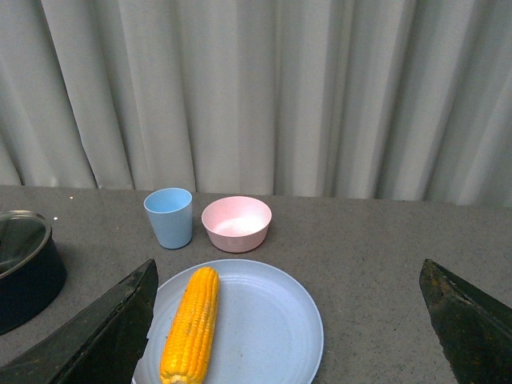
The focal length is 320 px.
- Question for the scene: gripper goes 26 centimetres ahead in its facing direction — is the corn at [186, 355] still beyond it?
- no
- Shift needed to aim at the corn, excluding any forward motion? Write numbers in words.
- left eight centimetres and down twenty-three centimetres
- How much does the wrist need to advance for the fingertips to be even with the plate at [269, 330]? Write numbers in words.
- nineteen centimetres
